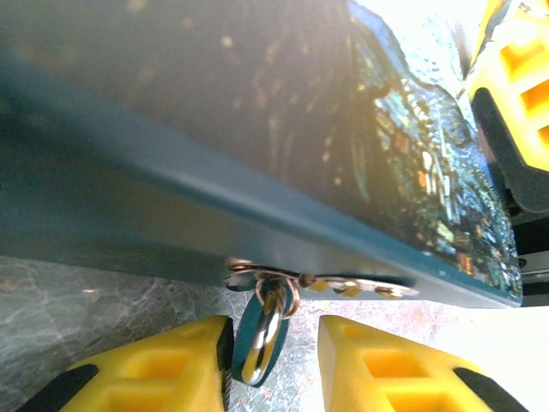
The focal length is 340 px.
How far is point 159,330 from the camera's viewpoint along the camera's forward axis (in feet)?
0.309

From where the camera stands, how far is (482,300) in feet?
0.249

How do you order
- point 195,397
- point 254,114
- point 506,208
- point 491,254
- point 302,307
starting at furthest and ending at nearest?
point 302,307
point 506,208
point 491,254
point 195,397
point 254,114

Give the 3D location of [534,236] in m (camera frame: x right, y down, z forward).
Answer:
(0.093, 0.010, 0.117)

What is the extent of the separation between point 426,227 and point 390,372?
40mm

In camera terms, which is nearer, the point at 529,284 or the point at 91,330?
the point at 91,330

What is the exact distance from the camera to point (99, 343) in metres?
0.082

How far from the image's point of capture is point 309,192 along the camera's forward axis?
3.3 cm

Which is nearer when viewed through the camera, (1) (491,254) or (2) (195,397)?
(2) (195,397)

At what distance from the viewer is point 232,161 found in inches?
1.17

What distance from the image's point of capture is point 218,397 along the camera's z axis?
73mm

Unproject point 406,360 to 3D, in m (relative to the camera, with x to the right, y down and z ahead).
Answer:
(0.028, 0.032, 0.069)

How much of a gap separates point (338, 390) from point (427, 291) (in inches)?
1.11

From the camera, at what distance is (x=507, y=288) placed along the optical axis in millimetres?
84

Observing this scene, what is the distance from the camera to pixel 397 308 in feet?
0.678

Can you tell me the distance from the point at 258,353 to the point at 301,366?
0.075 meters

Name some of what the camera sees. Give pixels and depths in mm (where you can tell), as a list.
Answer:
- metal hasp (343, 286)
- padlock (266, 335): 68 mm

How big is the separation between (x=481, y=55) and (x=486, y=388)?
0.082 m
